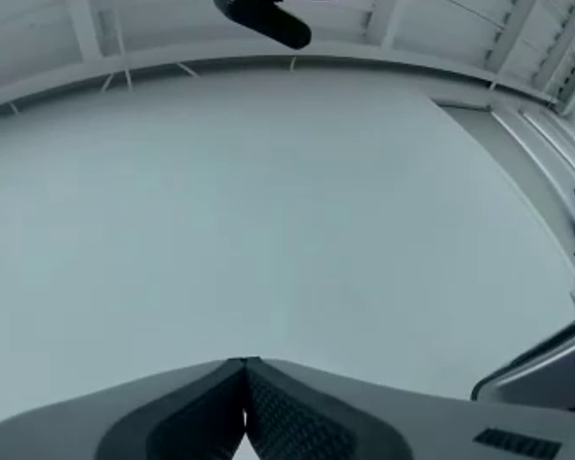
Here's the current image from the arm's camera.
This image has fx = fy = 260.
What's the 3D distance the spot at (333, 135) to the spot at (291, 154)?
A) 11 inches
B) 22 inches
A

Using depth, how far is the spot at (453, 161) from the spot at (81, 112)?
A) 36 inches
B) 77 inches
B

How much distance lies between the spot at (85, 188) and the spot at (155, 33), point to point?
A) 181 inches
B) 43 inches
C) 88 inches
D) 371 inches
B

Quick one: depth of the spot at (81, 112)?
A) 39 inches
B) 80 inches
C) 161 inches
A

